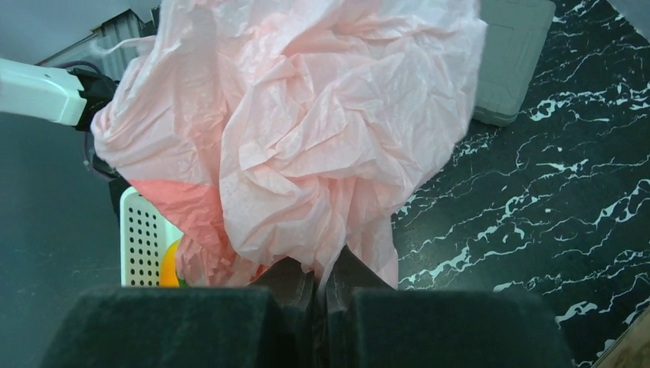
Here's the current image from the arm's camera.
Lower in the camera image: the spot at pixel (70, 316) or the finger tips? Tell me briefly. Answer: In the camera image, the spot at pixel (70, 316) appears lower than the finger tips.
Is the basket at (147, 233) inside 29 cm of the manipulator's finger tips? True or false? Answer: false
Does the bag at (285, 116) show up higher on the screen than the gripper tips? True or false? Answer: True.
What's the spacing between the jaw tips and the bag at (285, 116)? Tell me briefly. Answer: From the end effector fingertips to the bag at (285, 116) it is 65 mm.
